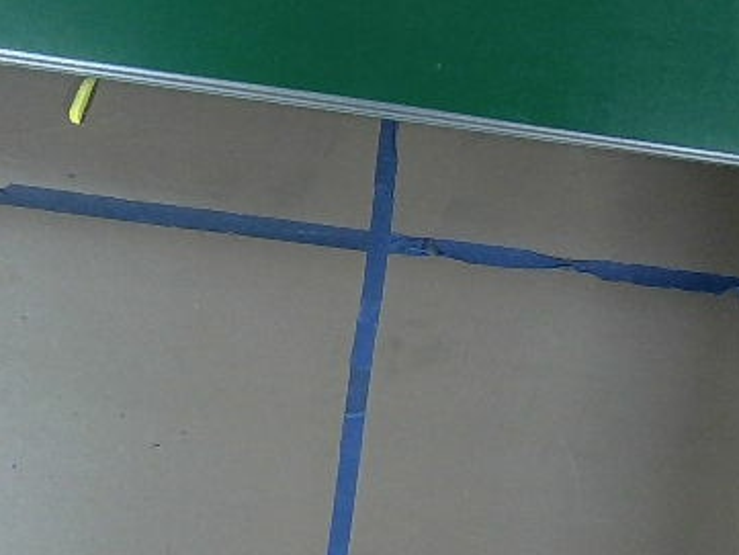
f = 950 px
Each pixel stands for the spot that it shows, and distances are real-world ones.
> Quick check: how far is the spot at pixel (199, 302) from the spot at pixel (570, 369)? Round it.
18 cm
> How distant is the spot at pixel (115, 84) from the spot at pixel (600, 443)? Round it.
29 cm
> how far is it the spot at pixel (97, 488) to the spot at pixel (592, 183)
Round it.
28 cm
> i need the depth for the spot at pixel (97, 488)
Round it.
45 cm
